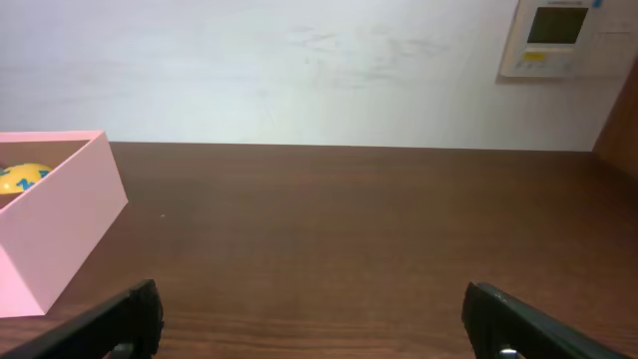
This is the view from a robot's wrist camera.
The remaining forward travel before the fingers are even with the yellow ball at [21, 176] is 25.6 cm.
The lateral shift required before the jaws line up with the yellow ball at [21, 176] is 33.5 cm left.
